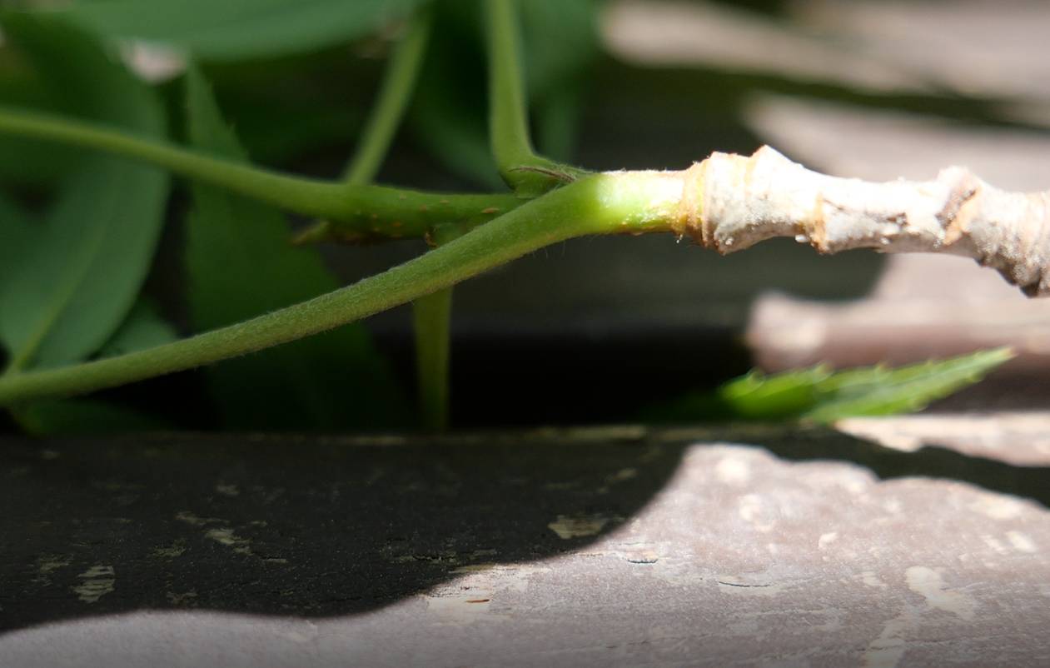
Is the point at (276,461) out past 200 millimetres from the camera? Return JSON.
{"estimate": false}
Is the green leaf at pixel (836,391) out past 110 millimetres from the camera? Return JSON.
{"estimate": true}
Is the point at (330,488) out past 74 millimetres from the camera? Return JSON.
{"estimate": true}
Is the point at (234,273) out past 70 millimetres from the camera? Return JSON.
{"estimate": true}
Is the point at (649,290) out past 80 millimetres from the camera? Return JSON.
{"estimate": true}
